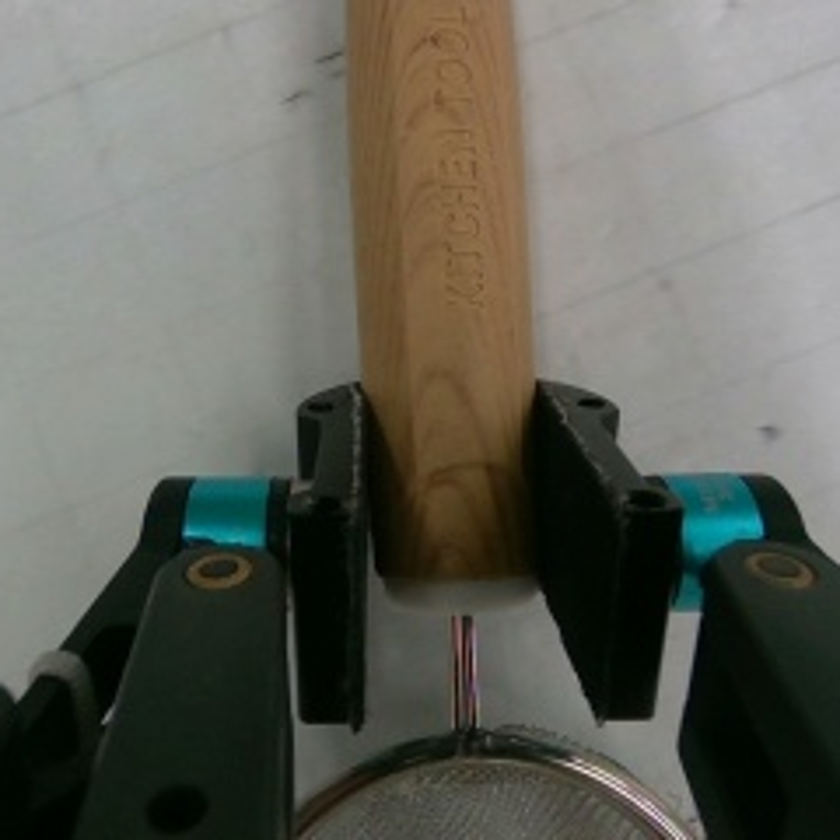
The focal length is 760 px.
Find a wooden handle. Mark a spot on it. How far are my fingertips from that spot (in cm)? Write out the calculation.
Where the fingertips would meet: pixel (430, 463), depth ≈ 11.2 cm
Wooden handle: pixel (428, 47), depth ≈ 8.6 cm
Forward = object depth − fingertip depth = 8.6 − 11.2 = -2.6 cm
Right of the fingertips ≈ -0.2 cm
Down from the fingertips ≈ -4.9 cm
Straight-line distance = √(forward² + right² + down²) = √((-2.6)² + (-0.2)² + (-4.9)²) = 5.6 cm
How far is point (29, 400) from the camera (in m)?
0.110
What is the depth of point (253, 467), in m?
0.109
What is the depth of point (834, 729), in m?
0.045
